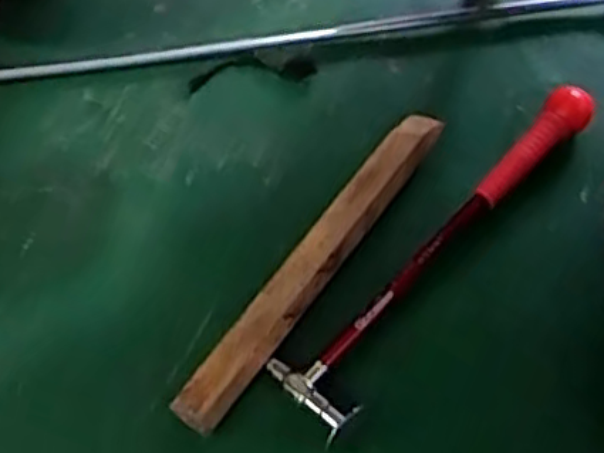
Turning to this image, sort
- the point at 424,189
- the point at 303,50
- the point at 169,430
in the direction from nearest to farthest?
1. the point at 169,430
2. the point at 424,189
3. the point at 303,50

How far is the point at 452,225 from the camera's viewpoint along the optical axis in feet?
1.958

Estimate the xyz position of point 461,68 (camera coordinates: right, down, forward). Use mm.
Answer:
(126, -125, 682)

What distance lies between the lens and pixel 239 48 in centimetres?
68.9

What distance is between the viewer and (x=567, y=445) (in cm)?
58.1

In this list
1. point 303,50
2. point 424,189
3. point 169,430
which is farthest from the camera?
point 303,50

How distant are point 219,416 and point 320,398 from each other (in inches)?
2.54

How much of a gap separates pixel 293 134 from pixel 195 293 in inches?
5.70

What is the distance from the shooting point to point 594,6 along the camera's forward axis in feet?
2.231

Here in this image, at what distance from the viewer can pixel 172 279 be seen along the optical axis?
1.963ft

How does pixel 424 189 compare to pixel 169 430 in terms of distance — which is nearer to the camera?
pixel 169 430

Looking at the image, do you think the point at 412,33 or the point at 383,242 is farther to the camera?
the point at 412,33

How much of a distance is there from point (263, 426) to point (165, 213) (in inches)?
7.14

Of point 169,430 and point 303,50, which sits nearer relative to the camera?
point 169,430

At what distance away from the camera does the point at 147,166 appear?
0.650 m

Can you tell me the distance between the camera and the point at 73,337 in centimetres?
58.3

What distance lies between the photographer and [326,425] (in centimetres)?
52.6

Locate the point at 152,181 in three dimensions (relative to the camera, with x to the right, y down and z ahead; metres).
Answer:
(-0.112, -0.034, 0.643)

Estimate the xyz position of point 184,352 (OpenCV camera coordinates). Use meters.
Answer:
(-0.079, 0.085, 0.569)

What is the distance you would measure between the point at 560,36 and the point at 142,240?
376 millimetres

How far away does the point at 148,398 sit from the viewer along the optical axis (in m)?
0.559

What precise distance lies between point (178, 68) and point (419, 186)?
219mm

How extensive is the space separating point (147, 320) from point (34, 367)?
8.1cm
